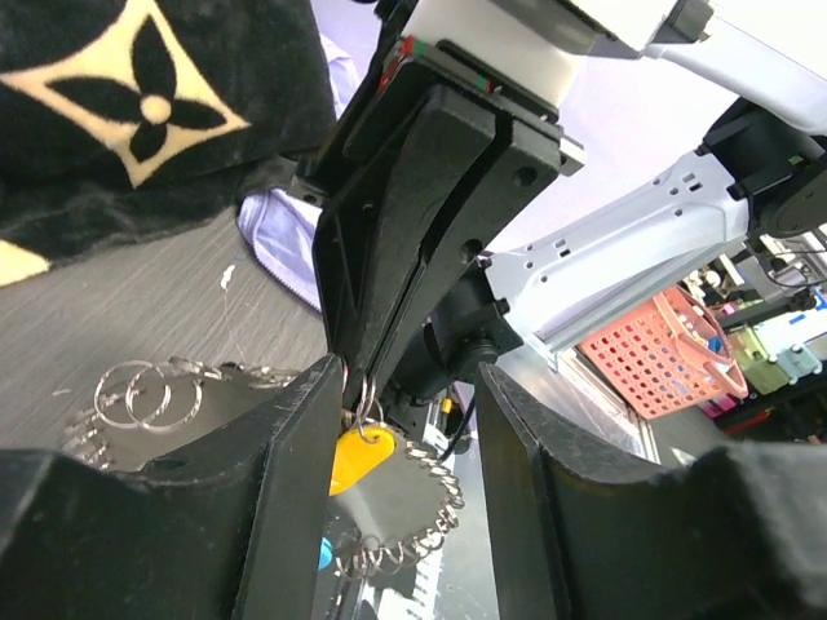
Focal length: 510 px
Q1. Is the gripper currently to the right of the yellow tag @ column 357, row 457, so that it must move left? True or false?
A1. true

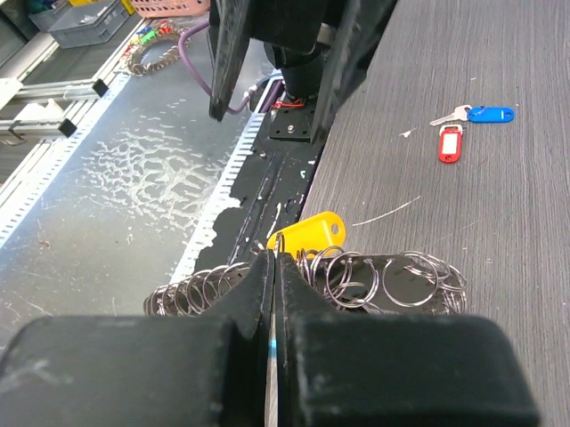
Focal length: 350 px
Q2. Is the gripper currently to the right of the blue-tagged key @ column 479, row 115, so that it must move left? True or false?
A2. false

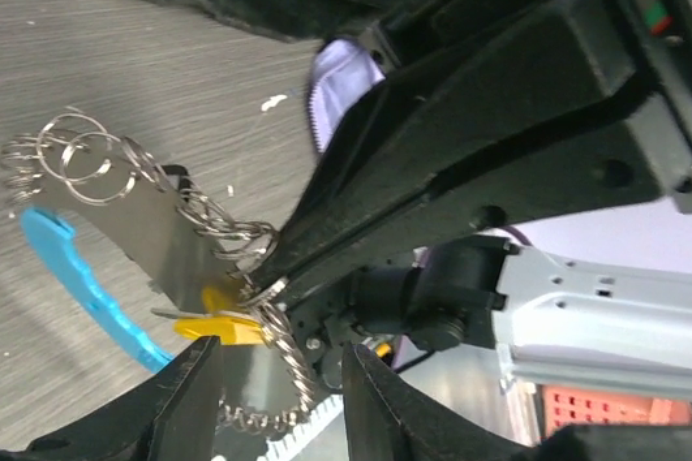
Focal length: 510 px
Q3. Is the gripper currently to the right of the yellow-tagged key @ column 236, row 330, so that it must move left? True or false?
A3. true

